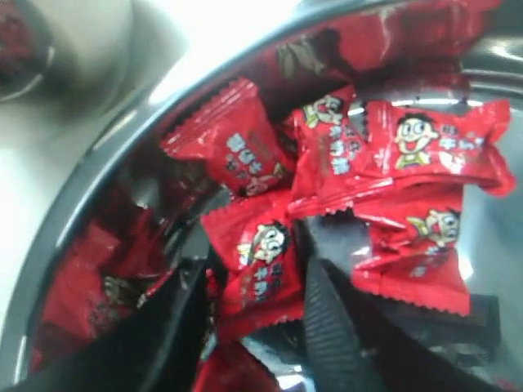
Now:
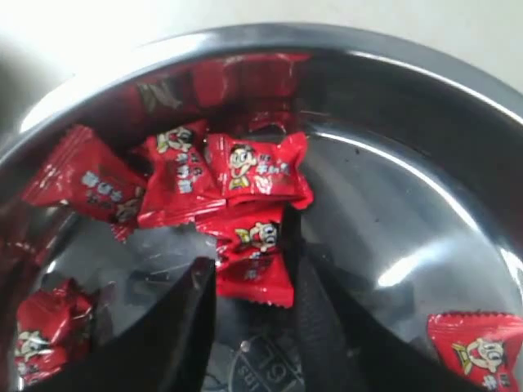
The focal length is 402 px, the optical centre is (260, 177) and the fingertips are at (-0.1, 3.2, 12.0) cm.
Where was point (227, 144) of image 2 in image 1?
[391, 114]
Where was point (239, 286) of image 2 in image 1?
[401, 284]
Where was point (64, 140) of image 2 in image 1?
[224, 93]
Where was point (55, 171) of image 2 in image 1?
[204, 125]
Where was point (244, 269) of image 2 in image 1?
[412, 265]
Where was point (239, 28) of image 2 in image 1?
out of view
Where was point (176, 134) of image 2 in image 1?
[324, 104]
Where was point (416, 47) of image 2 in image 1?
out of view
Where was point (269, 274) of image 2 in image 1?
[442, 274]
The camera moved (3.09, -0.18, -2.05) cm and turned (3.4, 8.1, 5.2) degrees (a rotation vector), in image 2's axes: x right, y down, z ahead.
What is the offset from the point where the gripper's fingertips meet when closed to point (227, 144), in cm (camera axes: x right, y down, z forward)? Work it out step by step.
Match in image 1: (391, 114)
Lens distortion: small
Corrected for the turn = (391, 114) rotated by (-3.4, -8.1, -5.2) degrees = (325, 131)
Shift in x = 325 − 227 = 98 px
Pixels from centre = 325 − 260 = 65 px
Depth = (focal length × move right − pixels from centre × move ahead) ÷ shift = (402 × 3.09 − 65 × (-2.05)) ÷ 98 = (1242.18 − (-133.25)) ÷ 98 = 1375.43 ÷ 98 = 14.0 cm
Right of the camera = (x − centre x) × depth ÷ focal length = (227 − 260) × 14.0 ÷ 402 = -1.1 cm
Down from the camera = (y − centre y) × depth ÷ focal length = (144 − 177) × 14.0 ÷ 402 = -1.1 cm
From the fingertips = (right, down, depth) − fingertips = (-1.1, -1.1, 14.0) − (-0.1, 3.2, 12.0) = (-1.0, -4.3, 2.0) cm
Would closing now pinch that exact spot? no
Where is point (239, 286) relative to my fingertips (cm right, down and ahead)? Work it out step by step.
Match in image 1: (401, 284)
Lens distortion: small
Corrected for the turn = (401, 284) rotated by (-3.4, -8.1, -5.2) degrees = (351, 295)
Shift in x = 351 − 239 = 112 px
Pixels from centre = 351 − 260 = 91 px
Depth = (focal length × move right − pixels from centre × move ahead) ÷ shift = (402 × 3.09 − 91 × (-2.05)) ÷ 112 = (1242.18 − (-186.55)) ÷ 112 = 1428.73 ÷ 112 = 12.8 cm
Right of the camera = (x − centre x) × depth ÷ focal length = (239 − 260) × 12.8 ÷ 402 = -0.7 cm
Down from the camera = (y − centre y) × depth ÷ focal length = (286 − 177) × 12.8 ÷ 402 = 3.5 cm
From the fingertips = (right, down, depth) − fingertips = (-0.7, 3.5, 12.8) − (-0.1, 3.2, 12.0) = (-0.6, 0.3, 0.8) cm
Would closing now pinch that exact spot? maybe
